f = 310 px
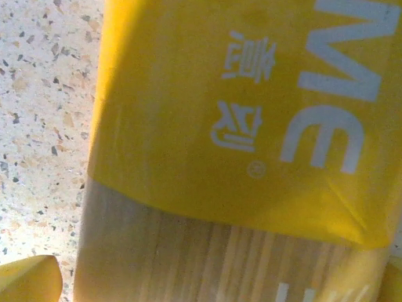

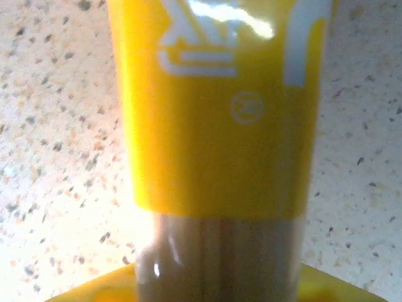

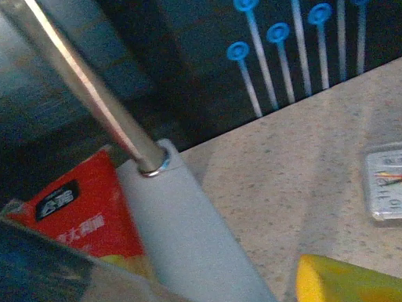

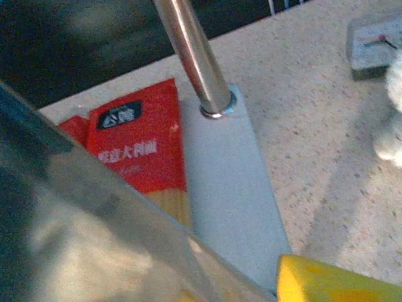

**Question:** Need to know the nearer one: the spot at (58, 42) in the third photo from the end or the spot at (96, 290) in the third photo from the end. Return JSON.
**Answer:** {"estimate": "spot at (96, 290) in the third photo from the end"}

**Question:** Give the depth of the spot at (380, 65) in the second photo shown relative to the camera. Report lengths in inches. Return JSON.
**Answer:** {"estimate_in": 3.5}

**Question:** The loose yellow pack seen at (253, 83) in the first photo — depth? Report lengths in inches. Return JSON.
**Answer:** {"estimate_in": 2.3}

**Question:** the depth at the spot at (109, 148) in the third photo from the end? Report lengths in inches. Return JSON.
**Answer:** {"estimate_in": 4.1}

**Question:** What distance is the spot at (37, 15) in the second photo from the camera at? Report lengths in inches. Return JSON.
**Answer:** {"estimate_in": 3.8}

